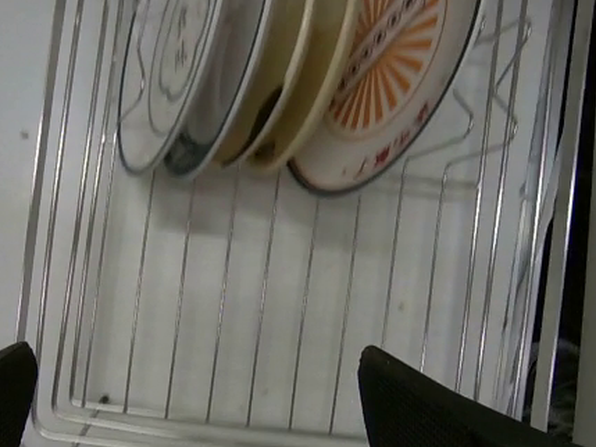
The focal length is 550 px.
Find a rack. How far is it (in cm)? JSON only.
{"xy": [199, 315], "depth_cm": 41.6}
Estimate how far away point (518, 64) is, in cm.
41.9
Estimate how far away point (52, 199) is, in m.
0.41
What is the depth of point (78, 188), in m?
0.42
